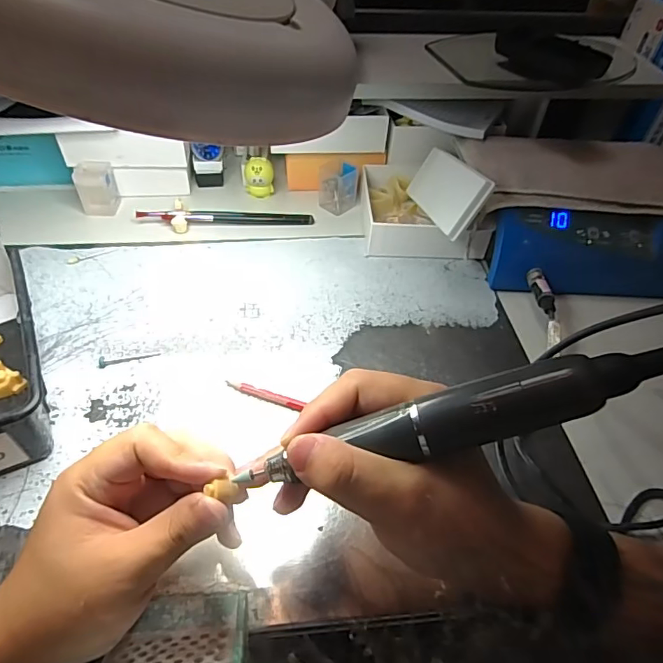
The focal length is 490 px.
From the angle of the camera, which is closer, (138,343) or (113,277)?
(138,343)

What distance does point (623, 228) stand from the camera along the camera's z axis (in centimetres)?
47.3

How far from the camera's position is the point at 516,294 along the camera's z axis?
48.6 centimetres

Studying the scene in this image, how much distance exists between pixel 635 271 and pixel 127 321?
0.477 metres

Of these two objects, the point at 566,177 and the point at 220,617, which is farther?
the point at 566,177

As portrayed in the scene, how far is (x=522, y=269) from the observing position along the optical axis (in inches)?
18.70

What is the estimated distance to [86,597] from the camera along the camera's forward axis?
0.209 m

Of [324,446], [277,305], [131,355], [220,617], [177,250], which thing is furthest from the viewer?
[177,250]

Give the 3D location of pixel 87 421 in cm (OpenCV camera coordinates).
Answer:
(-18.5, 6.8, 36.9)

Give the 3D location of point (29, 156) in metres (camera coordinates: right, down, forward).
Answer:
(-0.356, -0.207, 0.567)

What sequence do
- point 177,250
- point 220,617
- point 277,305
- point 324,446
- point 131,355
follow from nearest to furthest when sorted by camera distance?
point 324,446, point 220,617, point 131,355, point 277,305, point 177,250

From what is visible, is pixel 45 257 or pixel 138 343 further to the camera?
pixel 45 257

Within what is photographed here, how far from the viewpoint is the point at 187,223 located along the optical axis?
1.742 feet

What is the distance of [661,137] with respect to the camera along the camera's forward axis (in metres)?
0.617

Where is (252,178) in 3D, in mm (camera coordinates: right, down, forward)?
(-91, -176, 560)

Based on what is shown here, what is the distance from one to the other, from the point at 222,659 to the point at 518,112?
61.3cm

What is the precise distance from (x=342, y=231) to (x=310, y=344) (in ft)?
0.588

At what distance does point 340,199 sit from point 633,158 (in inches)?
12.21

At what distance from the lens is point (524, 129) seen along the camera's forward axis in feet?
1.958

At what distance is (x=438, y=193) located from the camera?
1.588 ft

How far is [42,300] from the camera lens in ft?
1.480

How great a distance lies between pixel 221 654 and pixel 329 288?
1.031 ft

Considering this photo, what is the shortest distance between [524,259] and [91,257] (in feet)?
1.418
